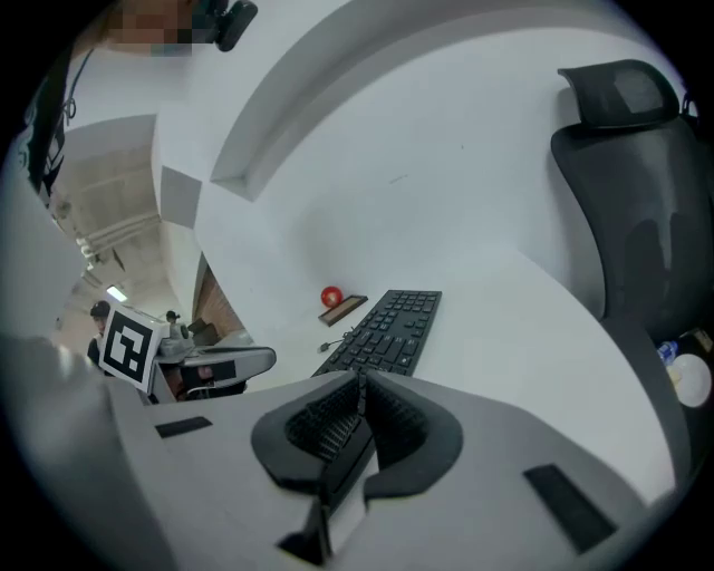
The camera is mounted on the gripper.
far object the point at (384, 176) vs the point at (310, 226) = the point at (310, 226)
far object the point at (415, 136) vs the point at (482, 336) = the point at (415, 136)
far object the point at (442, 209) vs the point at (512, 313) = the point at (442, 209)
